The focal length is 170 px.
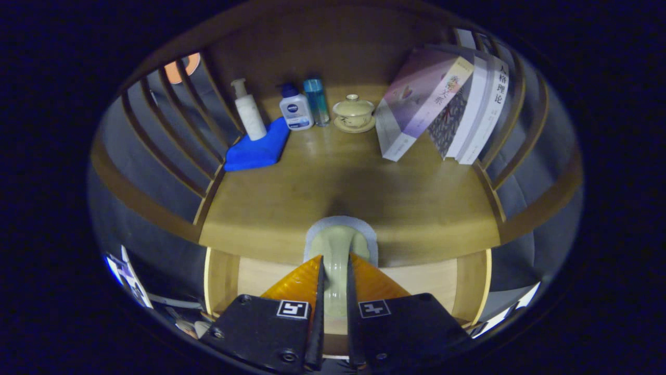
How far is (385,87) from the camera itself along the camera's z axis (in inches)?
11.39

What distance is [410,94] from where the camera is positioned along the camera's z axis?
0.197 m

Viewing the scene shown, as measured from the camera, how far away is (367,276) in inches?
4.10

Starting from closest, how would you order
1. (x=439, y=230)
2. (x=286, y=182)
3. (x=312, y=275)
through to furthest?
(x=312, y=275)
(x=439, y=230)
(x=286, y=182)

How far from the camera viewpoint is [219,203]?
265 millimetres

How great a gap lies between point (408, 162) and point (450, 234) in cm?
15.4

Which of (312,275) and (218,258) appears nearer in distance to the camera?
(312,275)

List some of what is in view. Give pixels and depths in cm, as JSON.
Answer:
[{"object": "blue cap", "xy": [289, 90], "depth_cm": 27.7}, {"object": "white pump bottle", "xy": [248, 112], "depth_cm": 29.5}, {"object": "slim blue bottle", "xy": [316, 101], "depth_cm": 30.6}, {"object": "folded blue cloth", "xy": [258, 148], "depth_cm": 31.0}, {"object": "wooden countertop", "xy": [416, 208], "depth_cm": 22.3}, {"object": "drawer", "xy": [426, 281], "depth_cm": 23.9}]

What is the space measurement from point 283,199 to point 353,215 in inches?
4.47

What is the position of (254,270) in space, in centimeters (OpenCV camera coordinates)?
(-18.7, 20.5, 29.9)

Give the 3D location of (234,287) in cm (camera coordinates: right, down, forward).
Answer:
(-23.8, 25.6, 26.3)

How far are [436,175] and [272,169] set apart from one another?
0.297 m

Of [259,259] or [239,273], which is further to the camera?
[239,273]

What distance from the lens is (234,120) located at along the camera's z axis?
13.17 inches

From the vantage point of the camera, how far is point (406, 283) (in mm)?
247

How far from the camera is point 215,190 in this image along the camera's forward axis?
0.280 meters

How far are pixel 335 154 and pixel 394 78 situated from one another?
0.768 ft

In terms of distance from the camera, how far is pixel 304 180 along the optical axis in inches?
10.77
